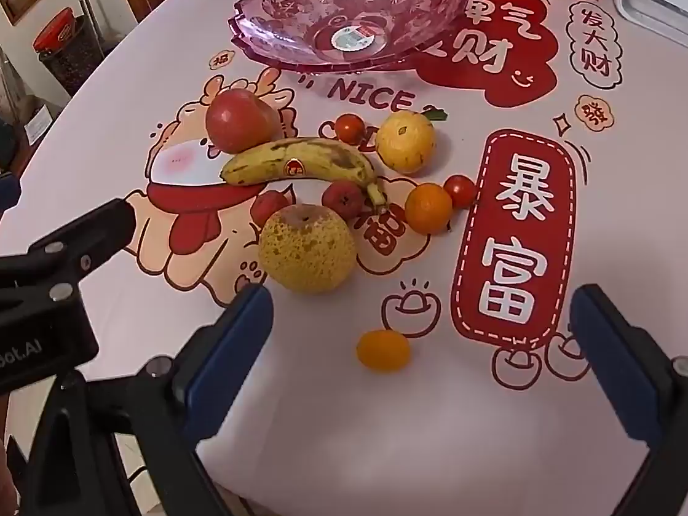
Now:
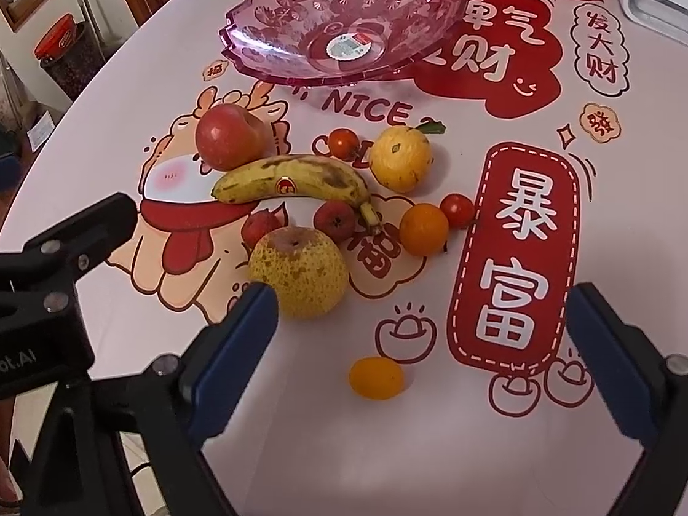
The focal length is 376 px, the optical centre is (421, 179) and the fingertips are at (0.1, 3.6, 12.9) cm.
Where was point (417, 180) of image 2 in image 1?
[422, 161]
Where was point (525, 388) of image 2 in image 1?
[527, 361]
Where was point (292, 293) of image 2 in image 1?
[303, 265]
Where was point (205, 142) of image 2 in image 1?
[216, 125]
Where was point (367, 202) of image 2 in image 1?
[374, 183]
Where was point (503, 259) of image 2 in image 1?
[504, 238]
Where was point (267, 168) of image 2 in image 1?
[277, 150]
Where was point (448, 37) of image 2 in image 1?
[449, 30]
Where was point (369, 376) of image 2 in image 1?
[376, 349]
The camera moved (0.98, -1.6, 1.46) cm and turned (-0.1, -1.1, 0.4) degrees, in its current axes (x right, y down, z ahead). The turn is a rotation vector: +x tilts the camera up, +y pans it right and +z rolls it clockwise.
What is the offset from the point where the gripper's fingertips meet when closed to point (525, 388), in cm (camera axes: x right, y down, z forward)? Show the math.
Same point in image 1: (527, 361)
Lens distortion: too large to triangulate
Depth ≈ 24.1 cm
Right of the camera ≈ 7.8 cm
Down from the camera ≈ 15.5 cm
Offset = (right, down, depth) − fingertips = (7.8, 15.5, 24.1) − (0.1, 3.6, 12.9) = (7.7, 11.9, 11.2) cm
Between the fingers? no
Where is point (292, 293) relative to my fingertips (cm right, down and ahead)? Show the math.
Same point in image 1: (303, 265)
Lens distortion: too large to triangulate
Depth ≈ 22.7 cm
Right of the camera ≈ -8.4 cm
Down from the camera ≈ 7.4 cm
Offset = (right, down, depth) − fingertips = (-8.4, 7.4, 22.7) − (0.1, 3.6, 12.9) = (-8.5, 3.8, 9.8) cm
Between the fingers? no
